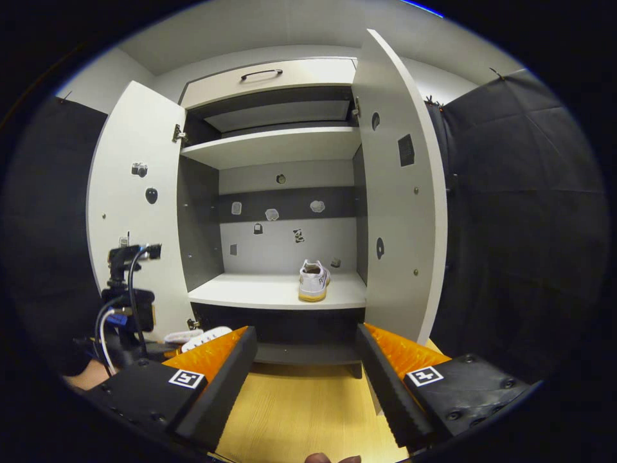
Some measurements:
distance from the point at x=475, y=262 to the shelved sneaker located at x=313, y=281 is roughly 33.7 in
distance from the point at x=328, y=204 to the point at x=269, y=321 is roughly 20.6 in
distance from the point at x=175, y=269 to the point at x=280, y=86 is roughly 23.1 in
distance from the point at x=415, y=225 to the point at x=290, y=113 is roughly 23.7 in
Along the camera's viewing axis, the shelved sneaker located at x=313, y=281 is 18.7 in out.
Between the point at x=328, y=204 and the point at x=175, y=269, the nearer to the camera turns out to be the point at x=175, y=269.
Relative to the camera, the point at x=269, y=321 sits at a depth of 26.5 in.
